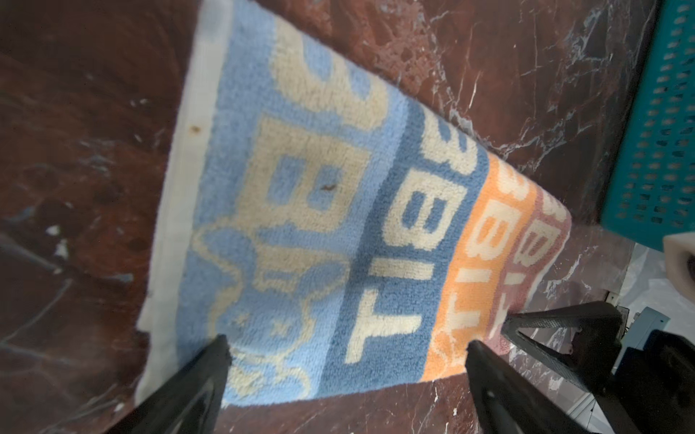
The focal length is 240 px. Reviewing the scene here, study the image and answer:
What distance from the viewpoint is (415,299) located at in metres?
0.13

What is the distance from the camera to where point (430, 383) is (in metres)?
0.19

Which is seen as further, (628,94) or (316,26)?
(628,94)

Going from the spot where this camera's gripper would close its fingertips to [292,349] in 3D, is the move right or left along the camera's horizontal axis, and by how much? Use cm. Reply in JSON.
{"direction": "left", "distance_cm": 2.2}

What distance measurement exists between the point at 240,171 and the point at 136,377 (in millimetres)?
79

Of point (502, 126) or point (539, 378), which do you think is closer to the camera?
point (502, 126)

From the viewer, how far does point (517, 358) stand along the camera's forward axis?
0.863 ft

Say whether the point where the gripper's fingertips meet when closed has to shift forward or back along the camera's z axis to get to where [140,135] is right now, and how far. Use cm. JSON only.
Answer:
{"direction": "back", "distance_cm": 1.9}

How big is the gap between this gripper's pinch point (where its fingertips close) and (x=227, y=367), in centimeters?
4.6

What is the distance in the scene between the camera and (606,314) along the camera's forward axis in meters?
0.18

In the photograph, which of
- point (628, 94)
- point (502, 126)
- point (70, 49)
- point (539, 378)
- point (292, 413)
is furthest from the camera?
point (539, 378)

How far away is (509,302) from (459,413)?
108 millimetres

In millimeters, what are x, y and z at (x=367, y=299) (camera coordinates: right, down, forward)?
(10, 37, 117)

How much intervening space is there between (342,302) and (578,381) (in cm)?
22.2

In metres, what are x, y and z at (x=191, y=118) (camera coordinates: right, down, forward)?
(-0.047, -0.028, 0.073)

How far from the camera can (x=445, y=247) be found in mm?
135

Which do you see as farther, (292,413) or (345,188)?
(292,413)

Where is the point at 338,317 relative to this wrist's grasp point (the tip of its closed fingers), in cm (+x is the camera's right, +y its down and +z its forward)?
(-0.3, -0.8, 1.6)

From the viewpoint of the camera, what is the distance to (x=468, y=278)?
0.16 meters

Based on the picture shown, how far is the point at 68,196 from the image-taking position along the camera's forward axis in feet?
0.23

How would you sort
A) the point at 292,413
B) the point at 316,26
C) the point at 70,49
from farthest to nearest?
the point at 292,413 → the point at 316,26 → the point at 70,49

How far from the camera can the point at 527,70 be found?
6.63 inches

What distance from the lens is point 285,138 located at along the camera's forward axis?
0.274ft

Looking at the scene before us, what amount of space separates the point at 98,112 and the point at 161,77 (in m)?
0.02

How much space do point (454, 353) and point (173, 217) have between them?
0.17 m

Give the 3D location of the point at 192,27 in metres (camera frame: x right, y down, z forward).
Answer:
(-0.048, -0.055, 0.076)
